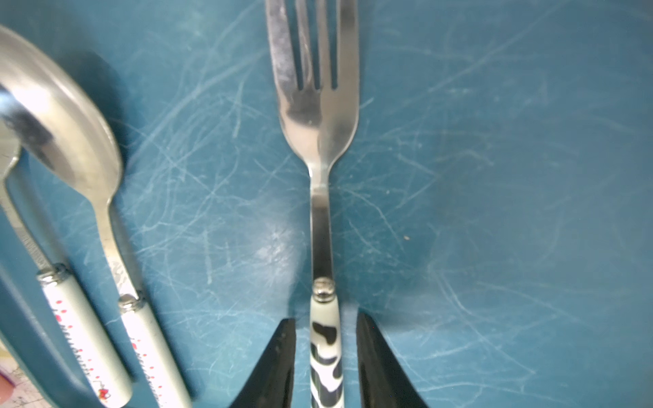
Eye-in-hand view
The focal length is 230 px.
> Is it untrue that the cow-patterned fork seen at [318, 111] is not right of the spoon seen at [64, 133]?
Yes.
> Is the spoon seen at [64, 133]'s pixel column index in the image higher than the cow-patterned fork seen at [318, 111]'s?
No.
> Should someone behind the camera, looking the same way, grab the blue tray seen at [493, 187] with their right or left hand if they want to reach across their body?
Left.
> Suppose the picture is shown in a mirror. Does the blue tray seen at [493, 187] then appear on the left?
Yes.
